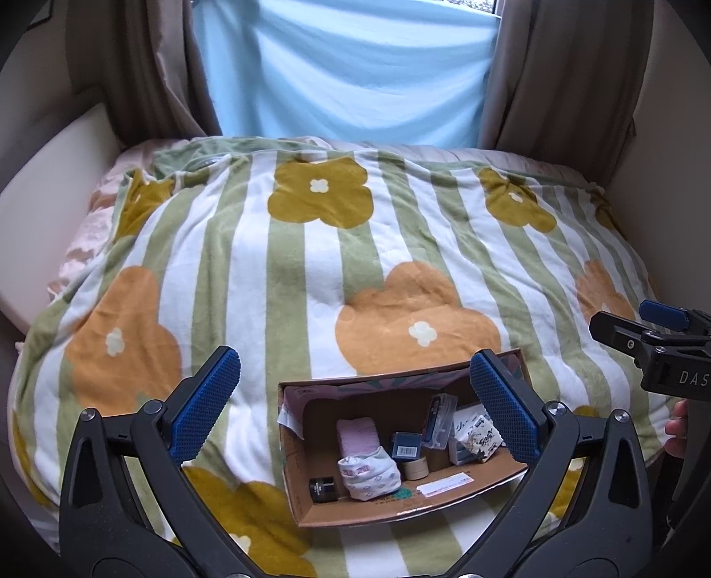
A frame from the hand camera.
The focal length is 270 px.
(1) By how much does the camera's distance to the spot at pixel x=555, y=201 exceed its distance to the spot at pixel x=292, y=280? (in cm) Tell me briefly.
Solution: 23.4 cm.
(2) whats closer to the camera the open cardboard box at x=400, y=511 or the striped flower blanket at x=311, y=285
Tell me briefly.
Solution: The closer one is the open cardboard box.
(3) Please compute the straight-line distance between the barcode at x=407, y=446 and the spot at pixel x=292, y=280. (in cm) Tell me briefly.
Solution: Roughly 32.5 cm in a straight line.
(4) How far from the camera would you say the spot at pixel x=332, y=295 is? (in cm) Tell me briefly.
Solution: Looks like 46.7 cm.
(5) Tell me which of the barcode at x=407, y=446 and the spot at pixel x=163, y=210 is more distant from the lens. Tell me briefly.
Solution: The spot at pixel x=163, y=210 is further.
